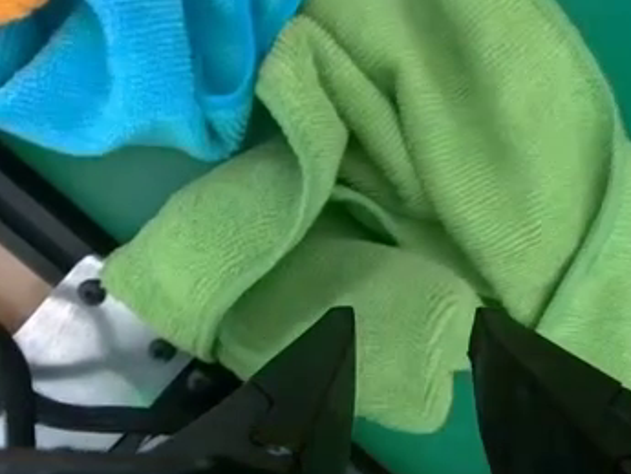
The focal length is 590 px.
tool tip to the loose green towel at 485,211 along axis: 7.9 cm
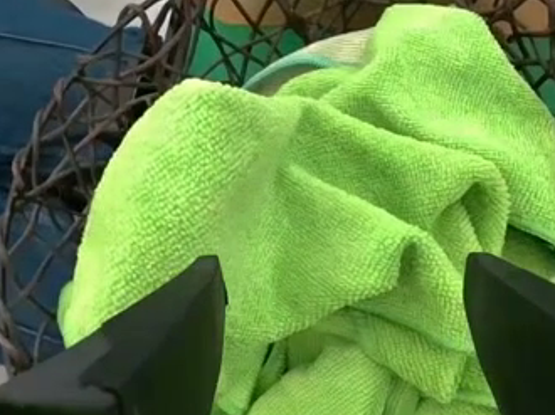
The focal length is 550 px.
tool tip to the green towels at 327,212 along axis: 8.1 cm
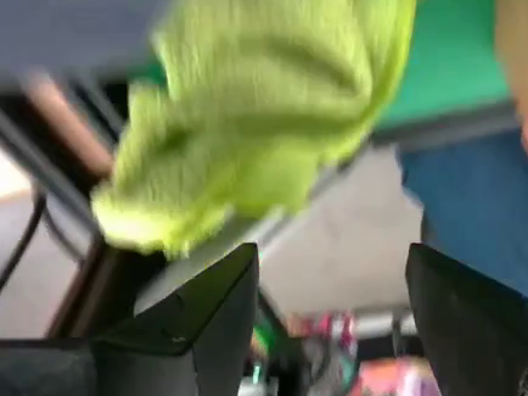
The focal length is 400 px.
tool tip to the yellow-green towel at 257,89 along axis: 2.0 cm
